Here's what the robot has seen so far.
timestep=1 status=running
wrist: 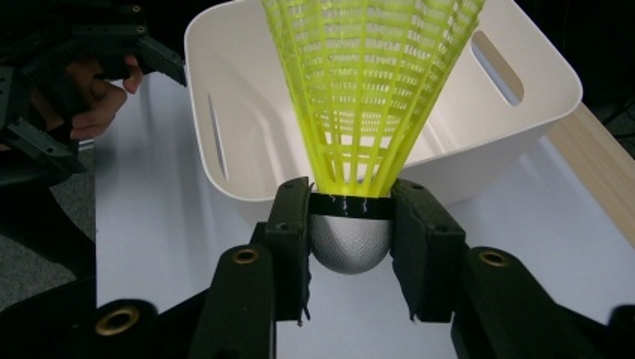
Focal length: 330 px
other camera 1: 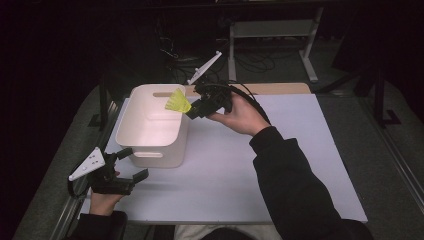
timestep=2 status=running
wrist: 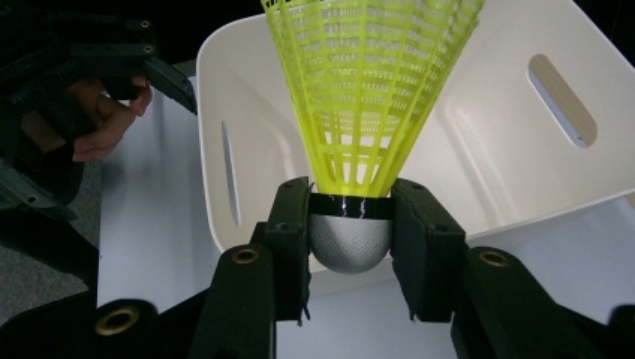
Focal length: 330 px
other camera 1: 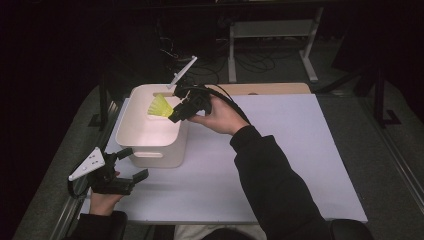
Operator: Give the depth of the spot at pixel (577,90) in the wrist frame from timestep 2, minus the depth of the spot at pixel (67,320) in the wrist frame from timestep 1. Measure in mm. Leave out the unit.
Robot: -233
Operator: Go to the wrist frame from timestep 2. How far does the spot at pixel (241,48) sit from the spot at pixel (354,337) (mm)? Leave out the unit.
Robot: 248
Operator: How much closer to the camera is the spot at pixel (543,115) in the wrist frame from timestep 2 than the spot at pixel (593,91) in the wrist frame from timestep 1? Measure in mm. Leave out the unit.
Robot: 903
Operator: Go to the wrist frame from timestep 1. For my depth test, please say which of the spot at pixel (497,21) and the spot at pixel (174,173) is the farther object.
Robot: spot at pixel (174,173)
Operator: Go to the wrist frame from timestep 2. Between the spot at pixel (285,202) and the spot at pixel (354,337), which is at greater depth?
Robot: spot at pixel (354,337)
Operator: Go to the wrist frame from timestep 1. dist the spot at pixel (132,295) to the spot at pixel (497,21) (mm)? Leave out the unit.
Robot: 412
